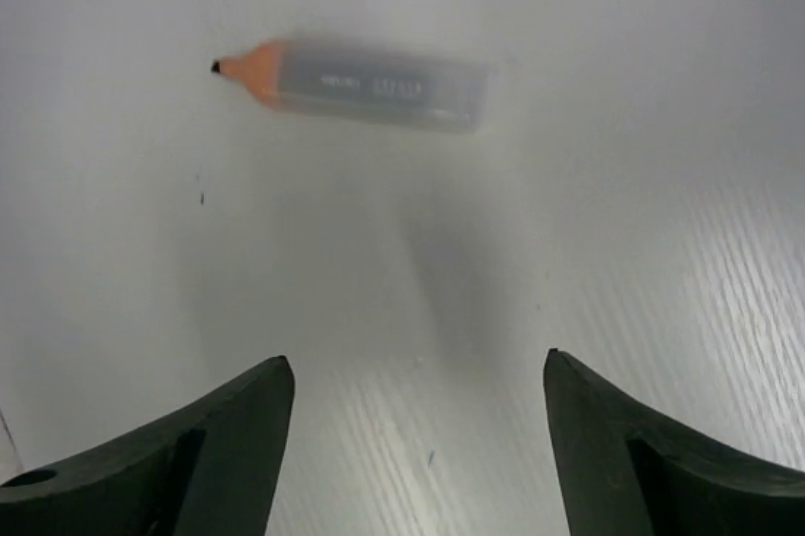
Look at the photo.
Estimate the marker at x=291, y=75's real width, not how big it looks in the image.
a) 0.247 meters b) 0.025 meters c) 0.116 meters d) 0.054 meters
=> b)
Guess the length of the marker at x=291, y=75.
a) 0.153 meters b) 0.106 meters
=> b)
